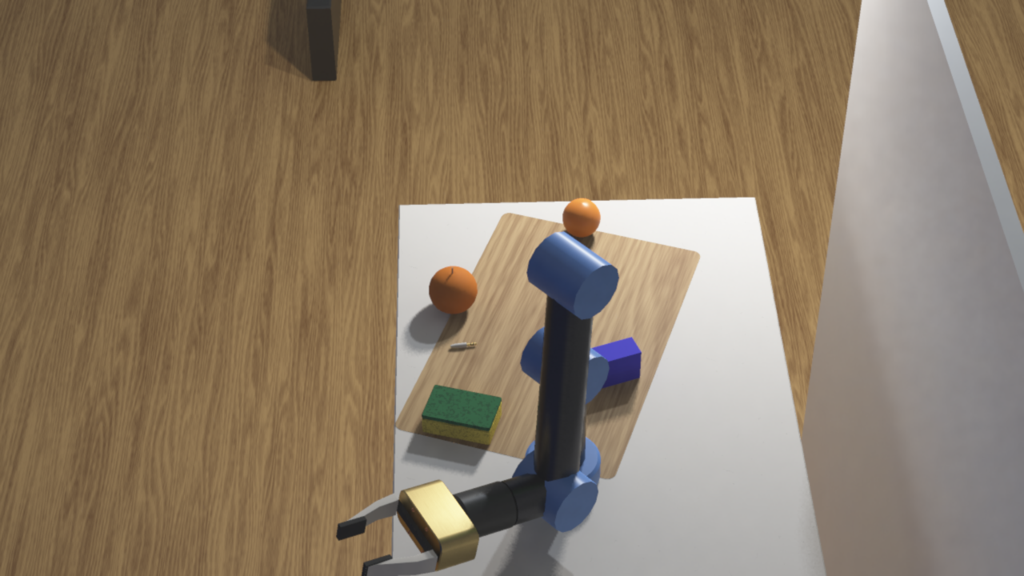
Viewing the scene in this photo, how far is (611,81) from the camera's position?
4.642 metres

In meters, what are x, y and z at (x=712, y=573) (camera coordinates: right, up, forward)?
(0.247, -0.352, 2.417)

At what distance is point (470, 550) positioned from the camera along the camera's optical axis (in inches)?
91.01

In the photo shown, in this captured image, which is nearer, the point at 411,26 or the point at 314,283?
the point at 314,283

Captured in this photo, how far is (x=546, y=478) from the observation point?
238.5cm

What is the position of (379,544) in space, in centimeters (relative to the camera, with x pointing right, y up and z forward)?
(-24.2, -47.0, 358.7)

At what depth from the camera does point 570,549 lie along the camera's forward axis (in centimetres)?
244.6

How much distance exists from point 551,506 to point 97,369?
178.9 centimetres

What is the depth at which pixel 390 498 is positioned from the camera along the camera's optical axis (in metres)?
2.343

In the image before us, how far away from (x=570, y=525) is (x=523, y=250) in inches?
22.70

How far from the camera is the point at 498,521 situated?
2350 millimetres

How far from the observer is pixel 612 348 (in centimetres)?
264.3

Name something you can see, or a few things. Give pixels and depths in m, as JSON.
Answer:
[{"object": "ball", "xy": [581, 218], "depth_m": 2.848}, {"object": "sponge", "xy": [462, 414], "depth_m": 2.574}]

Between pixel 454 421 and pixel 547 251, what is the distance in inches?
14.33

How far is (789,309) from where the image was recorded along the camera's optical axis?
4.051 meters

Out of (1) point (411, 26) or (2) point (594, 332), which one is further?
(1) point (411, 26)

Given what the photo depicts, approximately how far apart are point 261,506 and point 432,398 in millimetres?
1151

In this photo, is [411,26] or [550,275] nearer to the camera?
[550,275]
